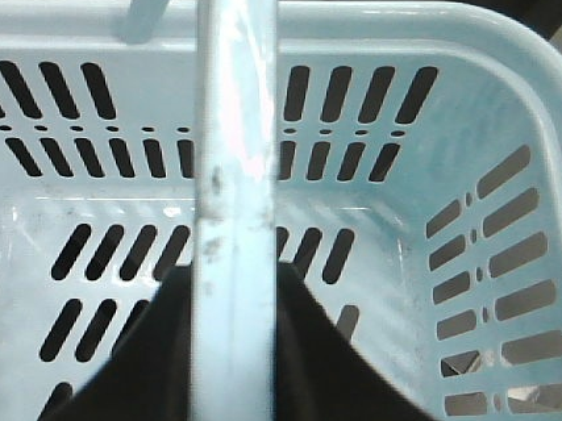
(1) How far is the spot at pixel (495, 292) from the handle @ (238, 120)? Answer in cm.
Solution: ~20.1 centimeters.
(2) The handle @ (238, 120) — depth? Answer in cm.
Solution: ~10.4 centimeters.
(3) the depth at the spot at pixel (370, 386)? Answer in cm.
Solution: ~8.1 centimeters.
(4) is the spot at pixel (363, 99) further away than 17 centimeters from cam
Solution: Yes.
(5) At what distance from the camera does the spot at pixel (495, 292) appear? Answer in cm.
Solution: ~27.6 centimeters.
